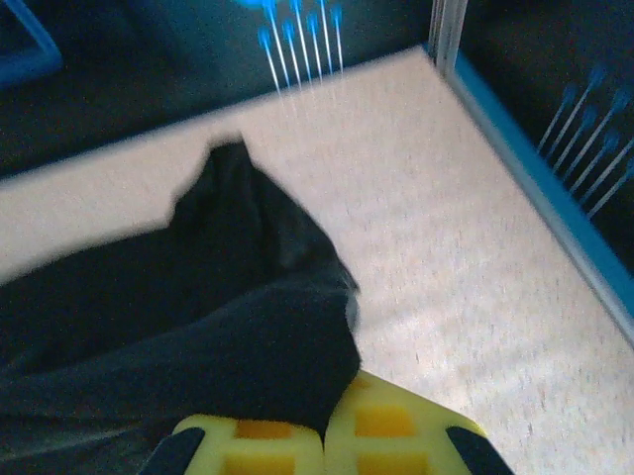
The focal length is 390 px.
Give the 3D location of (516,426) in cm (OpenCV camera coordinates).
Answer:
(18.8, 17.6, 36.5)

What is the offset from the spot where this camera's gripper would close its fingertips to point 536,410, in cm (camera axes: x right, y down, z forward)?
(20.8, 12.8, 27.6)

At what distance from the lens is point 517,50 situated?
1.613ft

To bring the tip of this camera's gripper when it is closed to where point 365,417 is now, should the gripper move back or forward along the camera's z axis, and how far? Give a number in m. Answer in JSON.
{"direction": "back", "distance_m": 0.022}

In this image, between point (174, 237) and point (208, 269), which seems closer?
point (208, 269)

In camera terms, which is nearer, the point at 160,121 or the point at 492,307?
the point at 492,307

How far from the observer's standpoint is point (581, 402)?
367mm

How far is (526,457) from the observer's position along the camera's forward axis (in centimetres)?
35.2

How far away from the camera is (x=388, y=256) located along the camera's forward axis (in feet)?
1.522

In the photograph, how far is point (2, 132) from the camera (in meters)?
0.566

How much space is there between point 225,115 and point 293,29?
165 mm

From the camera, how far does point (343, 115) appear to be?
1.908 ft

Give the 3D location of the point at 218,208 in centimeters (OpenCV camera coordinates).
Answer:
(-13.0, -4.3, 50.3)

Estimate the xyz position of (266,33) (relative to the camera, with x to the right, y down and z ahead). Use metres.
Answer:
(-0.074, -0.301, 0.555)

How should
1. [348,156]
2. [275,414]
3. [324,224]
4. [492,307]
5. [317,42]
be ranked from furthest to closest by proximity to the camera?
[317,42]
[348,156]
[324,224]
[492,307]
[275,414]

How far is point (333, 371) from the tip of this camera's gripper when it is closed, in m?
0.012

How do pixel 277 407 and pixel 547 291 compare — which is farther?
pixel 547 291

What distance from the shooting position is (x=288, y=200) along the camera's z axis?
1.647 feet

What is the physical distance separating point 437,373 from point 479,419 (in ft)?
0.182

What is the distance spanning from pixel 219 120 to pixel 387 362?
44.4 cm

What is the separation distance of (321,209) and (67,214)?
0.377 m

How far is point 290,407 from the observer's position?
7.2 centimetres

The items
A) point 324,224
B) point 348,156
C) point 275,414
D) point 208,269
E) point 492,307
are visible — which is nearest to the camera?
point 275,414

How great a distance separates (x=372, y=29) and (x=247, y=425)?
2.119 ft

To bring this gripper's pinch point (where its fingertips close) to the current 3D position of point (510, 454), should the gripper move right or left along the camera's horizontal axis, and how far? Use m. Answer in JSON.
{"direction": "right", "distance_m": 0.176}

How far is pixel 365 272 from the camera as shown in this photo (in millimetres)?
458

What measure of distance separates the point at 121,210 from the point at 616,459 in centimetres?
63.5
